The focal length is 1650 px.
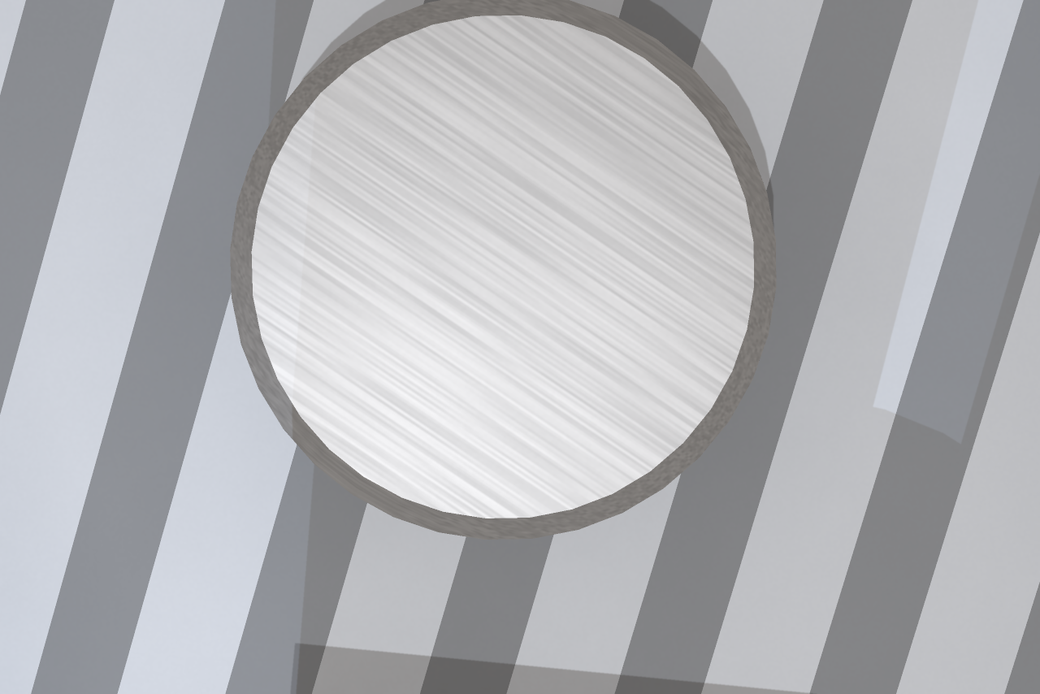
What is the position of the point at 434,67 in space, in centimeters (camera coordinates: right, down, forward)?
(-1.3, -4.2, 25.0)

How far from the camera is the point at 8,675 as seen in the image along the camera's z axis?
29.1 centimetres

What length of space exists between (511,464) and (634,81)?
0.061 meters

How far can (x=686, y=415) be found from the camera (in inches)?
9.95

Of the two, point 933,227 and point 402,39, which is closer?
point 402,39

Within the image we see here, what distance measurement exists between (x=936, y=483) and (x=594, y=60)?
0.099 metres

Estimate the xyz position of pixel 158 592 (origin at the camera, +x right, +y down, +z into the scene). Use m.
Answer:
(-0.064, 0.043, 0.290)

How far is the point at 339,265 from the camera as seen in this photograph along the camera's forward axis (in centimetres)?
25.2

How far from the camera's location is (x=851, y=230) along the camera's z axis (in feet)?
0.938

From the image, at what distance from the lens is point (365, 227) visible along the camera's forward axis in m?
0.251

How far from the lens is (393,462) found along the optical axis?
0.831 feet

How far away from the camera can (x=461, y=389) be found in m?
0.253

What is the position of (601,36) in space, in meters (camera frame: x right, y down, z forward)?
(0.012, -0.047, 0.249)

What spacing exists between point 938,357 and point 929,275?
1.4cm

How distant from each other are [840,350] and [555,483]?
6.4cm

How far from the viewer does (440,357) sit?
0.828 ft

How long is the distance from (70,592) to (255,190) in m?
0.086

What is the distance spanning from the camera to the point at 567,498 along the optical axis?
0.254 meters

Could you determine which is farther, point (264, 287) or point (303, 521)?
point (303, 521)

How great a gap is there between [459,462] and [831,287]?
0.077 metres
